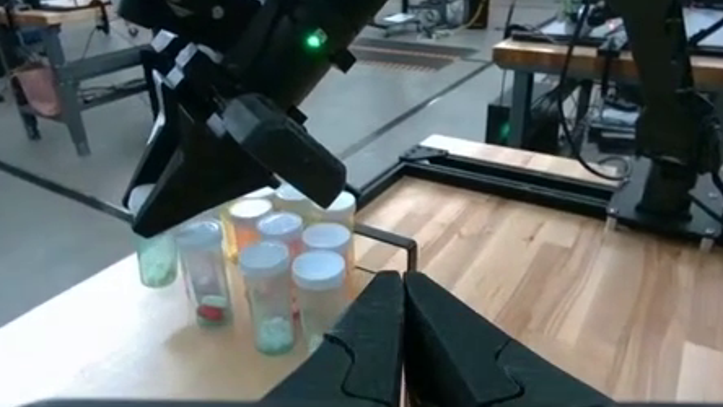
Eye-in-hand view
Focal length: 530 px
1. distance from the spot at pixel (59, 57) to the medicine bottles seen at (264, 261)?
approx. 343.8 centimetres
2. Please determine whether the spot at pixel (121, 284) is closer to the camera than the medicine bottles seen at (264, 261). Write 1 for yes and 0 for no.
0
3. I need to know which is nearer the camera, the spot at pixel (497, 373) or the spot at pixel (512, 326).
the spot at pixel (497, 373)
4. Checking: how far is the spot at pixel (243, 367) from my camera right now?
approx. 28.6 centimetres
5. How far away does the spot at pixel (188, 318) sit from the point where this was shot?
approx. 32.4 centimetres
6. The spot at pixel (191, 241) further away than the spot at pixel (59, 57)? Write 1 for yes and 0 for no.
0
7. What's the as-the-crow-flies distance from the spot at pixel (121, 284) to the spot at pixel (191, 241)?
approx. 9.3 centimetres
